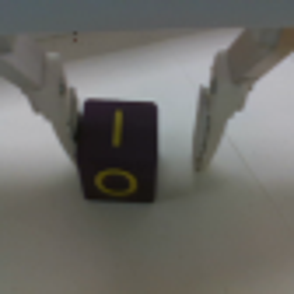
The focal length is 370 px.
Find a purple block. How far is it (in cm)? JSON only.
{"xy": [120, 152], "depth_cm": 14.1}
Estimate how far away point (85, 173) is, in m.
0.149
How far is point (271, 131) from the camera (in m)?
0.201
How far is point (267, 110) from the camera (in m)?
0.210
